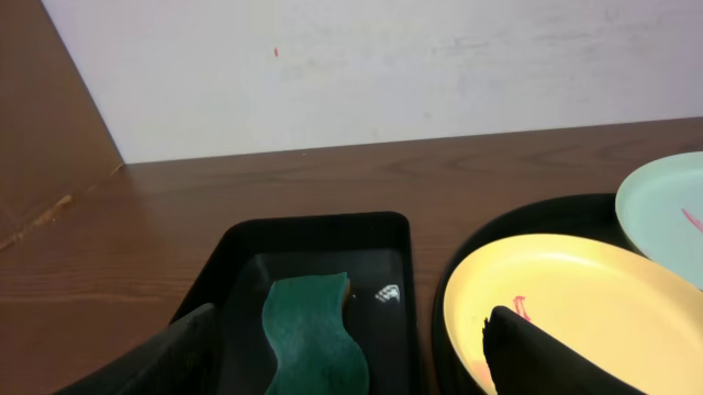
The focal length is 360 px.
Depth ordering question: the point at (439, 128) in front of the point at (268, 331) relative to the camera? No
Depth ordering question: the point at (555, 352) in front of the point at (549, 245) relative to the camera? Yes
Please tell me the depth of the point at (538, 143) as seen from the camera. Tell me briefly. That's 20.9 inches.
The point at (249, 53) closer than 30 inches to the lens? Yes
